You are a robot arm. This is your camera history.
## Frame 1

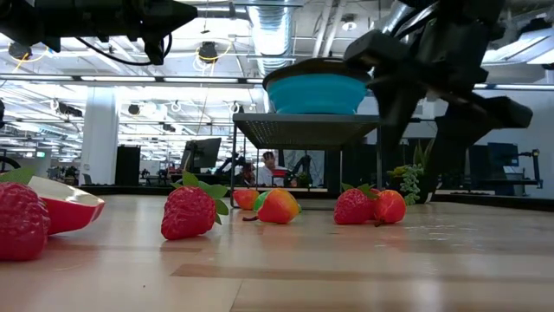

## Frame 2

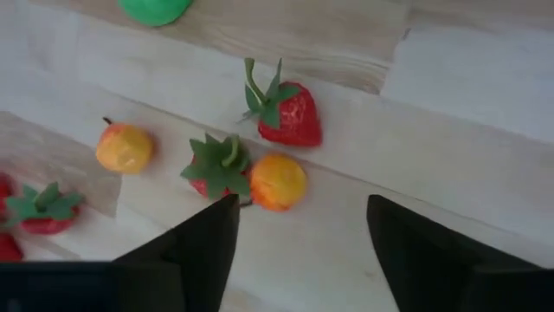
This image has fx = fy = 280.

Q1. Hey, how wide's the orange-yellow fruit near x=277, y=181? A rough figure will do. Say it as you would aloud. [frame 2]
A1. three centimetres

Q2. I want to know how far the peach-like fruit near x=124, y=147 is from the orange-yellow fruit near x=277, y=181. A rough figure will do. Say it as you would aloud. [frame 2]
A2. ten centimetres

